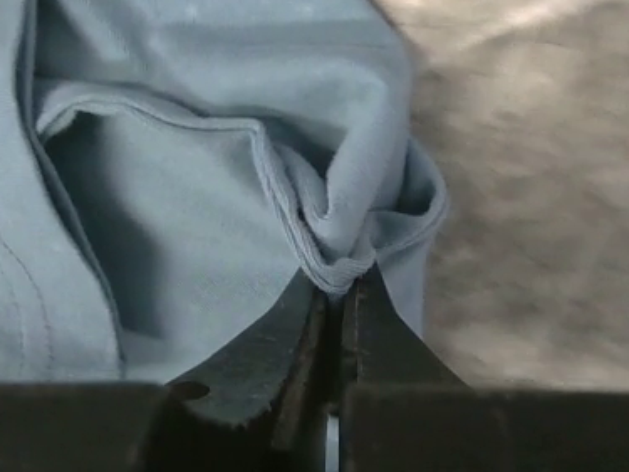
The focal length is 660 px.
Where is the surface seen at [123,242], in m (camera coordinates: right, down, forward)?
(-0.050, 0.001, 0.178)

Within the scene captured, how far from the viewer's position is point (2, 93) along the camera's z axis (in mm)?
170

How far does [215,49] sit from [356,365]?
0.09 metres

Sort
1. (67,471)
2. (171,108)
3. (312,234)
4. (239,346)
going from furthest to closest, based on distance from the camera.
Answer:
1. (171,108)
2. (312,234)
3. (239,346)
4. (67,471)

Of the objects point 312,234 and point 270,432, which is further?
point 312,234

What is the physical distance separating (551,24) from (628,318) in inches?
2.77

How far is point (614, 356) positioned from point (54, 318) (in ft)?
0.48

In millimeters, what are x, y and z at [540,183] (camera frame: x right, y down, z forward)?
(51, -12, 146)

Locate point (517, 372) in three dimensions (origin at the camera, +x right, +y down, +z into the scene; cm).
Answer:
(5.1, 3.4, 16.6)

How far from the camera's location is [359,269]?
130mm

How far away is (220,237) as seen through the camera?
6.57 inches

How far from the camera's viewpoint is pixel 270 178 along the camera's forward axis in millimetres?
143

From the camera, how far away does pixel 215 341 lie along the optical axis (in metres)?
0.18

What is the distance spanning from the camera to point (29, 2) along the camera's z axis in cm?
16.3

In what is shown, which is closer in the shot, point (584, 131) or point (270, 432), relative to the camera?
point (270, 432)

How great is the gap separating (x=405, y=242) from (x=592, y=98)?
0.168 ft

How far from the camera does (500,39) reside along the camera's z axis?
0.452 ft

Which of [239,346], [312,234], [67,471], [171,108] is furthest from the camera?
[171,108]

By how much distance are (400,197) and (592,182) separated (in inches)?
1.71

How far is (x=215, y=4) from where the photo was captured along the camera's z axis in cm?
15.3

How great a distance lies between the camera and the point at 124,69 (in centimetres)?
16.4

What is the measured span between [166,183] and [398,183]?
58mm

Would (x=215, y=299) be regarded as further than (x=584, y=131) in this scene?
Yes
